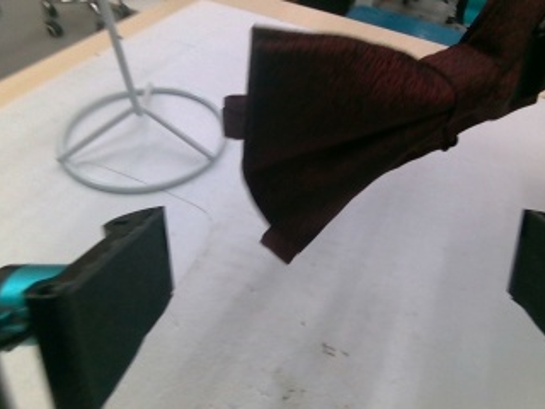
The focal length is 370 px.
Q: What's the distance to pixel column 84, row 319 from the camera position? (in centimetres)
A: 6.3 cm.
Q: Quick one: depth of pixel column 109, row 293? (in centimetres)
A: 6.9 cm.
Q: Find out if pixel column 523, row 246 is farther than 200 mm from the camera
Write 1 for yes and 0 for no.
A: 0
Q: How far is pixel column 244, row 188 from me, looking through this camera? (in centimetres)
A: 29.3 cm.
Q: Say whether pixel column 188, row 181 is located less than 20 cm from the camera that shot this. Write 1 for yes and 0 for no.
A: 0
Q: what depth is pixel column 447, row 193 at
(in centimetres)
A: 29.7 cm.
